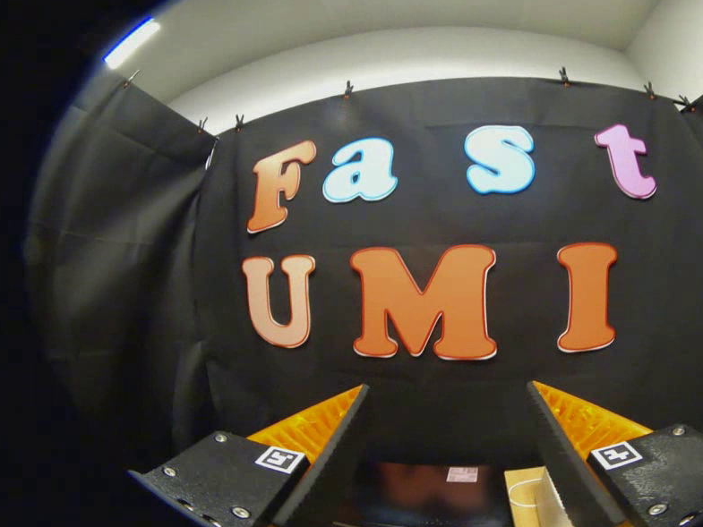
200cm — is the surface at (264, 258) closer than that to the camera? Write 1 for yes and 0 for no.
1
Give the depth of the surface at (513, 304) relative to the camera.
54.6cm.
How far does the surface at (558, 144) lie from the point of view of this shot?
53.9cm.
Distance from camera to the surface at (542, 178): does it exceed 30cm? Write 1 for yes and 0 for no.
1
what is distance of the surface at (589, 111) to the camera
50.4cm.
